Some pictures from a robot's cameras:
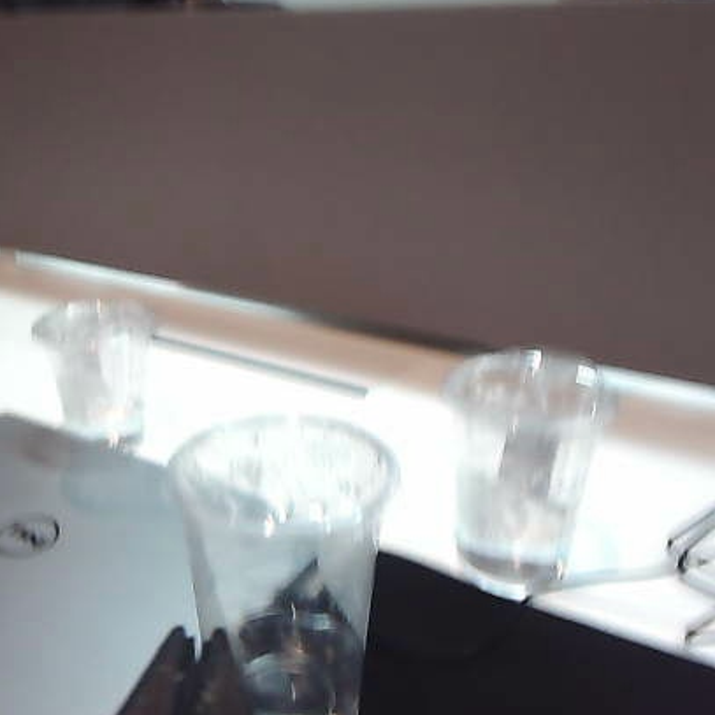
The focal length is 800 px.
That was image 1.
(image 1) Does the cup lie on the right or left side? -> right
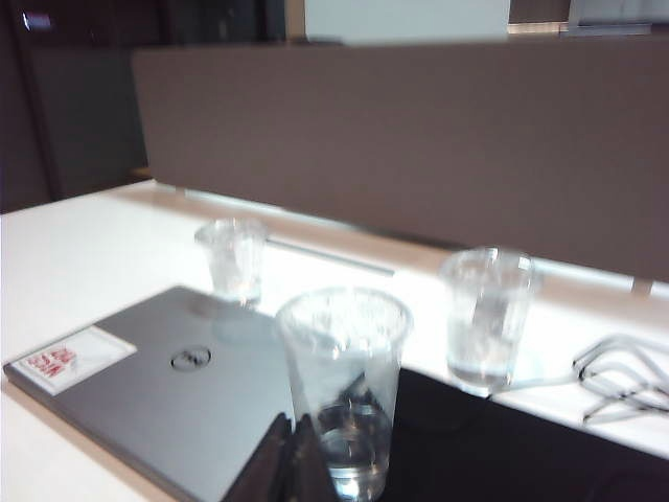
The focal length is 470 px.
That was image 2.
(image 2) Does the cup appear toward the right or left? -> right
